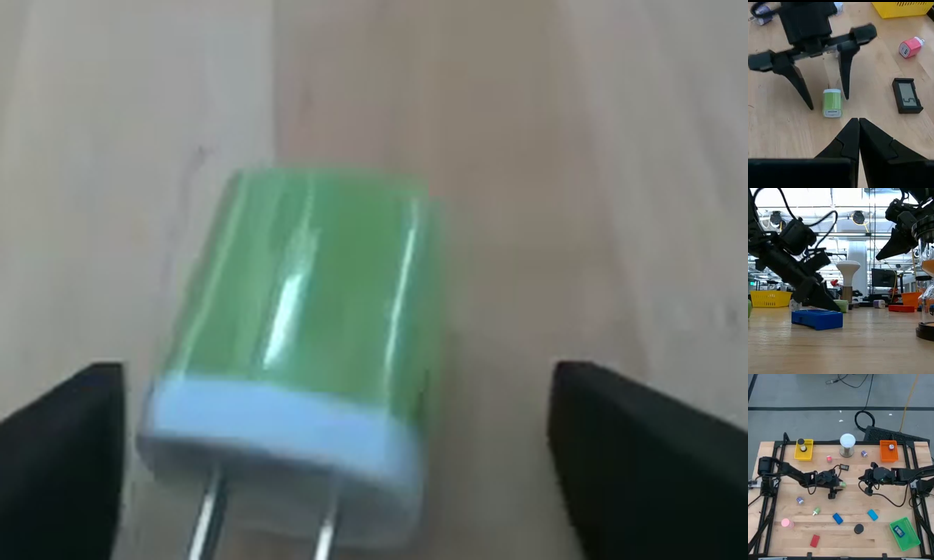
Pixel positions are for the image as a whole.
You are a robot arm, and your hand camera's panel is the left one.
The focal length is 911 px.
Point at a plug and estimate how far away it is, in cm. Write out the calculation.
Location: (300, 351)
Endpoints: (147, 403), (423, 429)
Apparent size = sqrt((423 - 147)^2 + (429 - 403)^2) = 277 px
Physical size ≈ 2.8 cm
Depth = focal length * physical size / apparent size = 911 * 2.8 / 277 = 9.2 cm
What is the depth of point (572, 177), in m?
0.130
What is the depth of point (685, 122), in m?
0.132
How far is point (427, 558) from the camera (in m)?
0.106
